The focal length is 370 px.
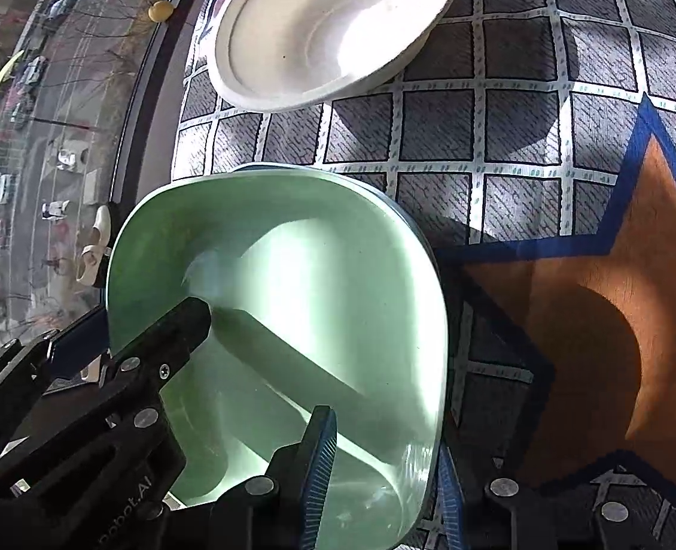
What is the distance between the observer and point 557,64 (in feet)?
0.542

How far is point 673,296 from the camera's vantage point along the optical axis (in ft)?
0.455

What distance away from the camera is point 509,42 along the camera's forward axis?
179mm

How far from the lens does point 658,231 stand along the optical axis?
0.143 meters

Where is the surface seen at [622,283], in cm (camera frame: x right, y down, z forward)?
(15.0, -0.1, 15.5)

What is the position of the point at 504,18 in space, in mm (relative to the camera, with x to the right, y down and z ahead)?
(99, -169, 178)

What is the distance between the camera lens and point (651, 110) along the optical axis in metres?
0.138

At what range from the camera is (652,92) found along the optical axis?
0.136 m

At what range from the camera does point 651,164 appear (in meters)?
0.142

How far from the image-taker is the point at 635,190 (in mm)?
149

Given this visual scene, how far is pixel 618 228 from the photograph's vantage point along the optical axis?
155 mm

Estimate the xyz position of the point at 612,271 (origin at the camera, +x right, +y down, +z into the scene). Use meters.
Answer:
(0.145, -0.006, 0.158)

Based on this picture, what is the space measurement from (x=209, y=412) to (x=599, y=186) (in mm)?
232
